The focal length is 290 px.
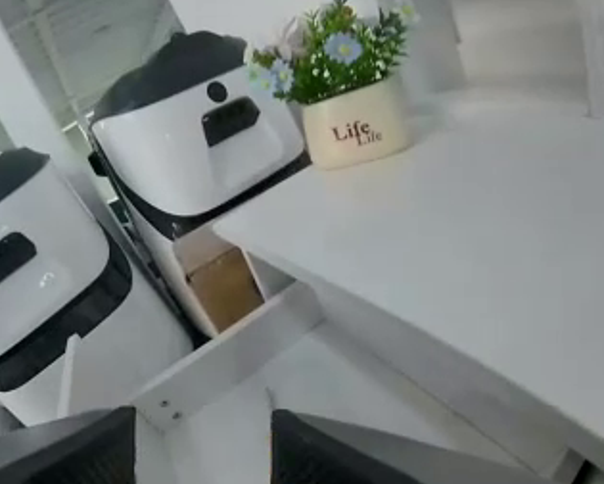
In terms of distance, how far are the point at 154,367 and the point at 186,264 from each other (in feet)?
1.581

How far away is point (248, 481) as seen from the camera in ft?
0.817

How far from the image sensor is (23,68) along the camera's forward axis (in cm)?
78.6

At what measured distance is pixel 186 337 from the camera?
2.854ft

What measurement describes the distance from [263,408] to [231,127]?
2.037ft

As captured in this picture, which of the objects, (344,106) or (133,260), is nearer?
(344,106)

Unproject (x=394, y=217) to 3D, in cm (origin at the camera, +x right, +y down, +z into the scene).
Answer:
(6.9, -1.8, 22.6)

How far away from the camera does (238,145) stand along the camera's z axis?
0.709 meters

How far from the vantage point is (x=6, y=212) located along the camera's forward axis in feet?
1.343

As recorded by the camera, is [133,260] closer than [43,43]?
Yes

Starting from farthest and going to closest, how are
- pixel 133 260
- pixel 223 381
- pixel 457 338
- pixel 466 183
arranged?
1. pixel 133 260
2. pixel 223 381
3. pixel 466 183
4. pixel 457 338

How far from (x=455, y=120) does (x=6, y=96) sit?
1.535 m

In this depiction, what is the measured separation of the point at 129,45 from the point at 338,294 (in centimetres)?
480.4

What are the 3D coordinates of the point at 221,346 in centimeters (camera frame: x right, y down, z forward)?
(-9.4, 12.9, 33.1)

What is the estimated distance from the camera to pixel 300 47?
282 millimetres

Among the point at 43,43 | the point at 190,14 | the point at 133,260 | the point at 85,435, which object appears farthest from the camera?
the point at 43,43

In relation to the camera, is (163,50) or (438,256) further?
(163,50)

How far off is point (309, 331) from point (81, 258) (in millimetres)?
559

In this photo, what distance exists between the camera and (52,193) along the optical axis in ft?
1.688

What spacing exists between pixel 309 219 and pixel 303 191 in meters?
0.072

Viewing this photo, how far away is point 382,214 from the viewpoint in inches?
9.28

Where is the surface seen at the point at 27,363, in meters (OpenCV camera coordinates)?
(-0.623, 0.283, 0.435)

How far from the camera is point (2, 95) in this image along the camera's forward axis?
750 millimetres
